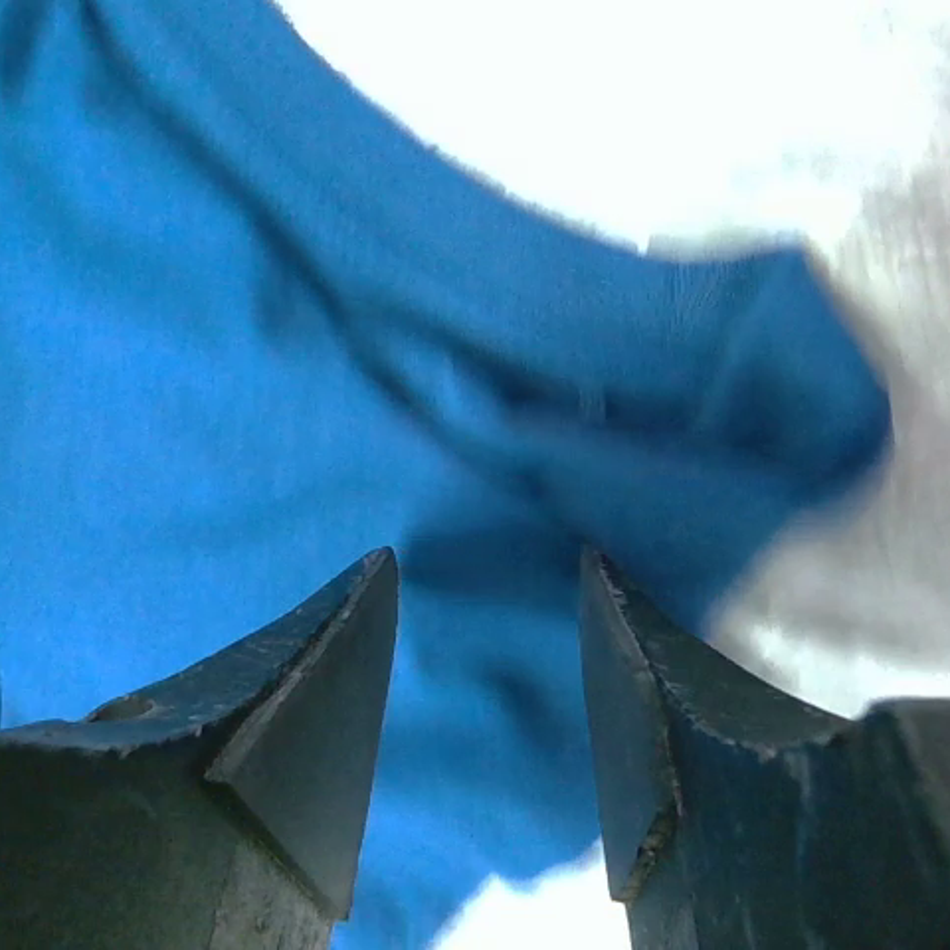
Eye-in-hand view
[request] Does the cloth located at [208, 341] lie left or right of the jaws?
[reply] left
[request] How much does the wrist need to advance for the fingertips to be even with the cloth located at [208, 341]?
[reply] 4.1 centimeters
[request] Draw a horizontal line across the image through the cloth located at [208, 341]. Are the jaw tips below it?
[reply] yes
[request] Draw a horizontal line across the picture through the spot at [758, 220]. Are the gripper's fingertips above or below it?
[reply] below
